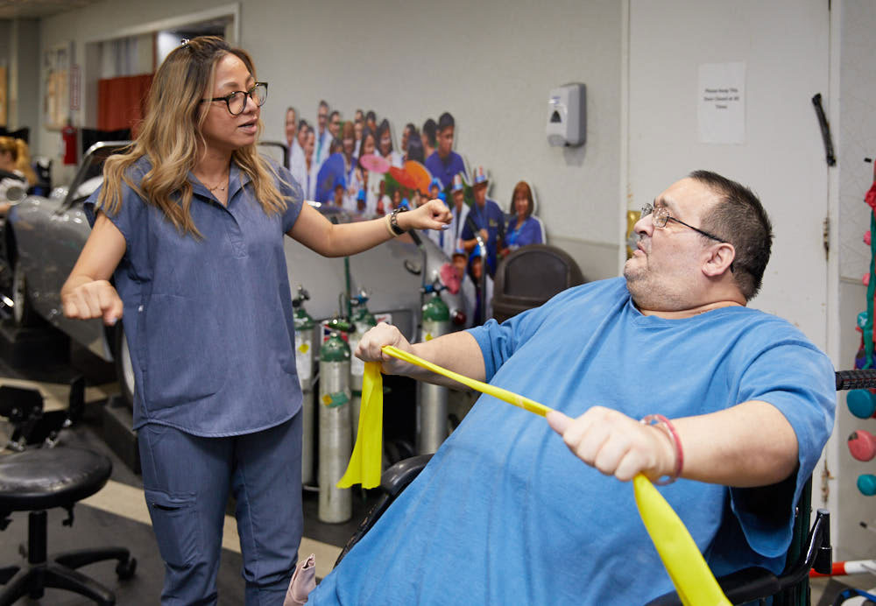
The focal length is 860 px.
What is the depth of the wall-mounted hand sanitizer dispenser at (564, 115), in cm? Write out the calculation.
Opposite edges: (569, 83), (569, 148)
True size ≈ 29.7 cm
Apparent size = 148 - 83 = 65 px
Distance from the camera = focal length * true size / apparent size = 860 * 29.7 / 65 = 393.0 cm
